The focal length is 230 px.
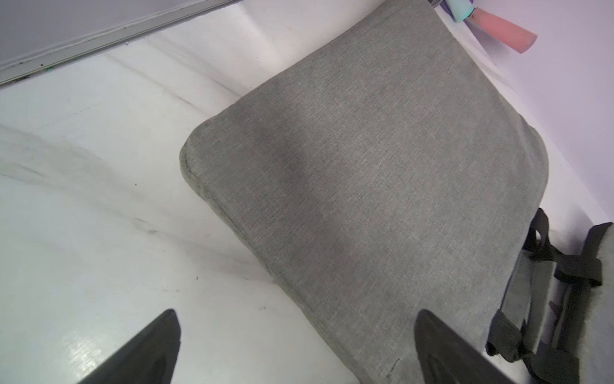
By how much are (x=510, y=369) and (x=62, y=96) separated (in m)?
0.48

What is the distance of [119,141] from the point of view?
6.82 inches

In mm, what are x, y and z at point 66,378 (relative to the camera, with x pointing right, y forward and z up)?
(-140, 133, -102)

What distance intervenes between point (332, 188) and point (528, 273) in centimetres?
26.2

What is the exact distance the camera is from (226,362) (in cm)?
16.4

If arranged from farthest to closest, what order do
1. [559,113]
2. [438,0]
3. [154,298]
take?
[559,113] > [438,0] > [154,298]

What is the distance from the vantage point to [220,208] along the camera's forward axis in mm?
158

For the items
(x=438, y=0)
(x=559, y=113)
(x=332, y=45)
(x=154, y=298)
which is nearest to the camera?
(x=154, y=298)

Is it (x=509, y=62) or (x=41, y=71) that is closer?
(x=41, y=71)

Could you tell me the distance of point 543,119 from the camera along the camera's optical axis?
44.6 centimetres

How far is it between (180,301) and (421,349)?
0.497 ft

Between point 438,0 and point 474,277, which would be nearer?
point 474,277

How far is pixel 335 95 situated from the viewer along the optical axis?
21.0cm

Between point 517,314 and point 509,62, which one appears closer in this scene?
point 517,314

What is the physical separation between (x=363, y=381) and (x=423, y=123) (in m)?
0.22

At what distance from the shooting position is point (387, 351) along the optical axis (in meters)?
0.17

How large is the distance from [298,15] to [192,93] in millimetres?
162

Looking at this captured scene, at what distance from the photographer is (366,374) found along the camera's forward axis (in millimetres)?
168

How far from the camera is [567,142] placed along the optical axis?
0.44 metres

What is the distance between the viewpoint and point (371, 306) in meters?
0.18

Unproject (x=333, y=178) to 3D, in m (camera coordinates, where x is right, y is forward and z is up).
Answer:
(0.021, 0.186, 0.010)

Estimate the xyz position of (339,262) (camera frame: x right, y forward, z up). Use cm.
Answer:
(2.4, 17.4, -4.9)

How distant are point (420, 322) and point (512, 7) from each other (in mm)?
541
